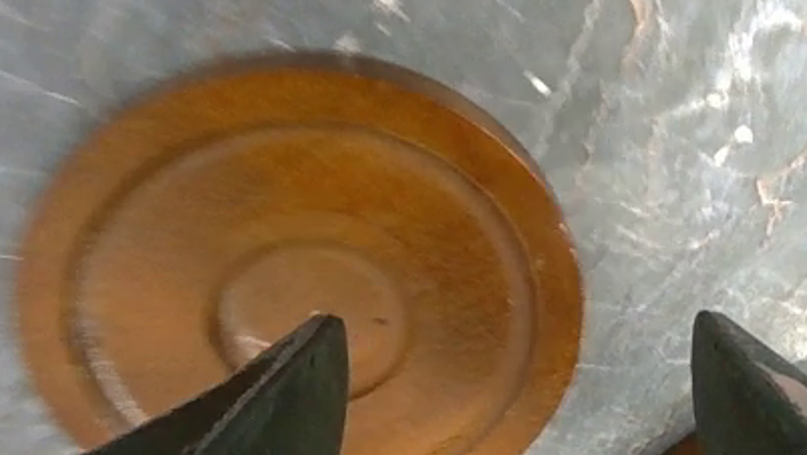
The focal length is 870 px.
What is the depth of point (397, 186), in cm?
16.1
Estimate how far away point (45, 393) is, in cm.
16.9
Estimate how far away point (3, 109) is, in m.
0.152
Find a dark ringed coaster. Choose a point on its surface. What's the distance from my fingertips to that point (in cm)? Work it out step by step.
Where the fingertips would meet: pixel (515, 333), depth ≈ 14.9 cm
Dark ringed coaster: pixel (264, 222), depth ≈ 16.1 cm
Forward = object depth - fingertip depth = 16.1 - 14.9 = 1.2 cm
Right of the fingertips ≈ -4.7 cm
Down from the fingertips ≈ -1.9 cm
Total distance = √(forward² + right² + down²) = √(1.2² + (-4.7)² + (-1.9)²) = 5.2 cm
